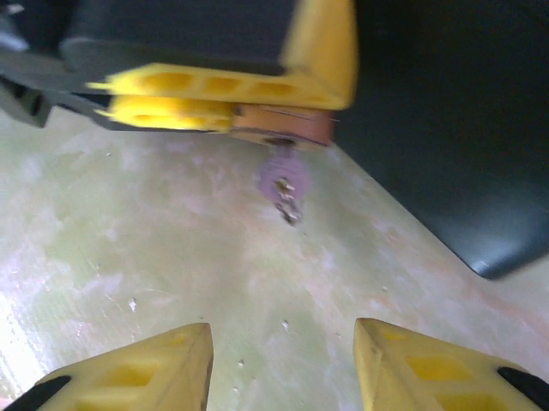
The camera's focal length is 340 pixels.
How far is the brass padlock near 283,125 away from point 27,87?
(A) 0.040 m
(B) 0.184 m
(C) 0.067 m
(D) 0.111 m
C
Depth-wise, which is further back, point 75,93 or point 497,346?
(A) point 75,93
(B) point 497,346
B
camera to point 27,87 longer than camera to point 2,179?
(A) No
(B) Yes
A
